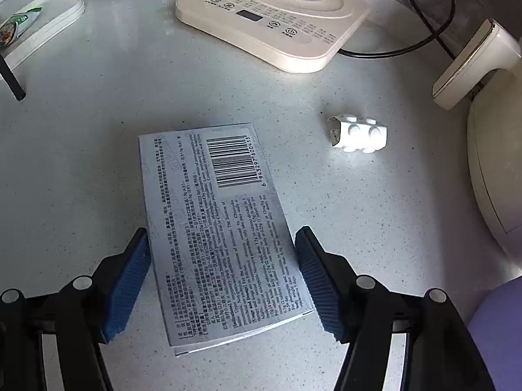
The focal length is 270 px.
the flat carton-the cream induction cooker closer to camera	the flat carton
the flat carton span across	6.2 centimetres
